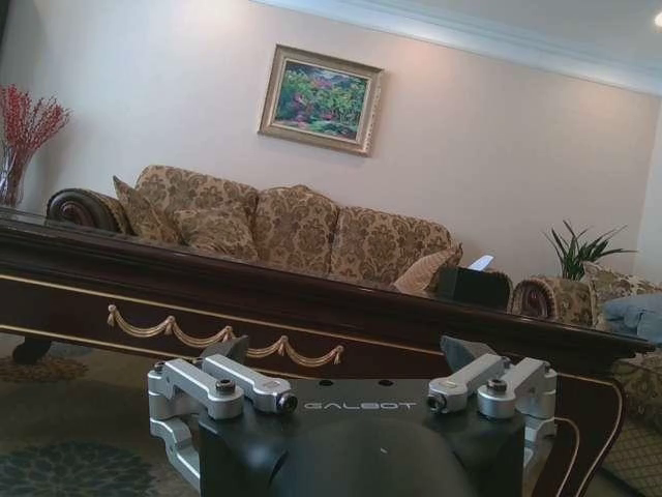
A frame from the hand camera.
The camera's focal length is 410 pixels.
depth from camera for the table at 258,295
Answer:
It's about 78 cm away.
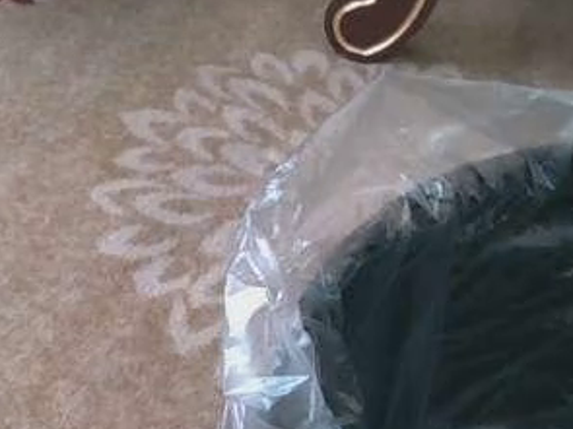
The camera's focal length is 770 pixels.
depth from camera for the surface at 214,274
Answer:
It's about 56 cm away.
